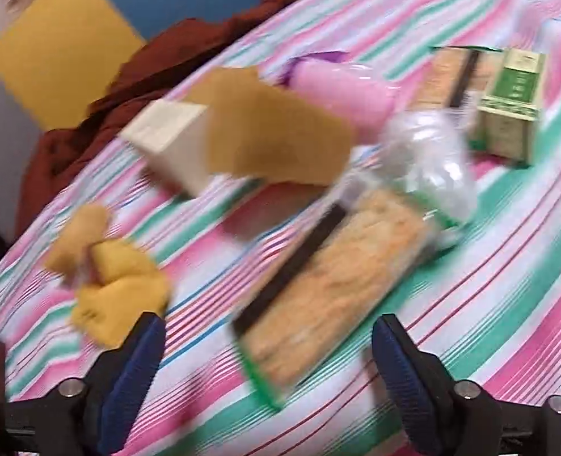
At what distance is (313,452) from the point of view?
0.124m

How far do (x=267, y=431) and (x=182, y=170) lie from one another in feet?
0.613

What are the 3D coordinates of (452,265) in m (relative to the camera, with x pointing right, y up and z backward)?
(0.078, -0.017, -0.144)

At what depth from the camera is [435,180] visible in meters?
0.141

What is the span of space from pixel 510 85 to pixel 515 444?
0.170 meters

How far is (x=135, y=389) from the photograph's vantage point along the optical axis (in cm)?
8.5

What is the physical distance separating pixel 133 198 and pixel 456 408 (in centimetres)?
31.0

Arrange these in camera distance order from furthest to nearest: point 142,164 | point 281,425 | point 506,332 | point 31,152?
point 31,152
point 142,164
point 281,425
point 506,332

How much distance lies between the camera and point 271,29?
40.9 cm

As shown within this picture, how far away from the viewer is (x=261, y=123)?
163 millimetres

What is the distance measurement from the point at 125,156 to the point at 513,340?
1.344 ft

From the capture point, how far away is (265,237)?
0.209 m

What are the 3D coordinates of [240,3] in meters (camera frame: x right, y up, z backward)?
(-0.113, 0.665, -0.878)

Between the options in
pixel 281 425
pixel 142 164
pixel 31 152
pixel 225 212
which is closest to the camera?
pixel 281 425

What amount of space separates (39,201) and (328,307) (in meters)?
0.614

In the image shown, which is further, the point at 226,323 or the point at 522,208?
the point at 226,323

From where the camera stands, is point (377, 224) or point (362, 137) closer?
point (377, 224)

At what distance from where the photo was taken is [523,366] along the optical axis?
10.5 cm

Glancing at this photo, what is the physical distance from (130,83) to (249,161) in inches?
19.19

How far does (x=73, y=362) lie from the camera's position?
0.235 metres

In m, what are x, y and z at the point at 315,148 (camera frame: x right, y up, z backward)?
(0.019, 0.043, -0.187)

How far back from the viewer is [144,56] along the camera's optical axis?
21.37 inches

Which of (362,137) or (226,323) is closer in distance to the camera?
(226,323)
